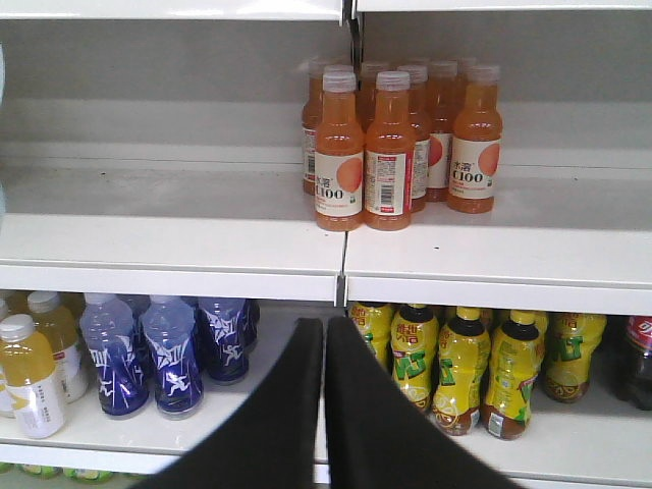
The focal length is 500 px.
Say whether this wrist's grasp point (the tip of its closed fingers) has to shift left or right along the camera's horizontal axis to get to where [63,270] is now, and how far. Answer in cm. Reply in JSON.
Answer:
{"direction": "left", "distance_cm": 29.9}

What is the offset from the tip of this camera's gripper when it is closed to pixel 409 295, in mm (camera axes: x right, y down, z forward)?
(95, 46, 443)

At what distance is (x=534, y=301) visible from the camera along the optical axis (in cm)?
54.8

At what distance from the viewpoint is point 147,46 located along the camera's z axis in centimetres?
82.1

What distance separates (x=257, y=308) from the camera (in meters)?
0.970

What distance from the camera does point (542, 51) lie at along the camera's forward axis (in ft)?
2.520

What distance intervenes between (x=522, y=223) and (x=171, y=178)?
0.553 metres

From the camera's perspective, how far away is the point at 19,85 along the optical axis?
0.868 metres

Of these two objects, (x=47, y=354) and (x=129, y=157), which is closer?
(x=47, y=354)

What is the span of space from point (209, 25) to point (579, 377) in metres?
0.777

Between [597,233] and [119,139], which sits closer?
[597,233]

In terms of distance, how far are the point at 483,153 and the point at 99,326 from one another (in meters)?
0.575

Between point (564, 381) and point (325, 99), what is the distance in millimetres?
545

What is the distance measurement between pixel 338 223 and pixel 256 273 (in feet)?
0.462

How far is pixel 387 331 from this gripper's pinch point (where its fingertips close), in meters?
0.634

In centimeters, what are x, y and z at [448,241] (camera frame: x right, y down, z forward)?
(15.6, 1.7, 63.3)

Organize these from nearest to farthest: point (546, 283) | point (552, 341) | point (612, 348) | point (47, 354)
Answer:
point (546, 283)
point (47, 354)
point (552, 341)
point (612, 348)

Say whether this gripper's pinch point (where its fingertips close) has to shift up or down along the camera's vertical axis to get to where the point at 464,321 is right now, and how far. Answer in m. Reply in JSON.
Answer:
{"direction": "down", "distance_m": 0.093}

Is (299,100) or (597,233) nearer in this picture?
(597,233)

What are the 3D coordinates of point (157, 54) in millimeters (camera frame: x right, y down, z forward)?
(-271, -284, 825)

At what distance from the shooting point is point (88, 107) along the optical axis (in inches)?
34.39

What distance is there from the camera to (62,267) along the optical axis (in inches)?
22.98

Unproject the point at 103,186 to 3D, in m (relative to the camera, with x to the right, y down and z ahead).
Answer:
(-0.355, -0.067, 0.817)

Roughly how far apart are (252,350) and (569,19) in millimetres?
732

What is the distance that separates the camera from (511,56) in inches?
30.58

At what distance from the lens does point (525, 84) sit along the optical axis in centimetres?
79.1

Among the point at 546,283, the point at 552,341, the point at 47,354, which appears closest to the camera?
the point at 546,283
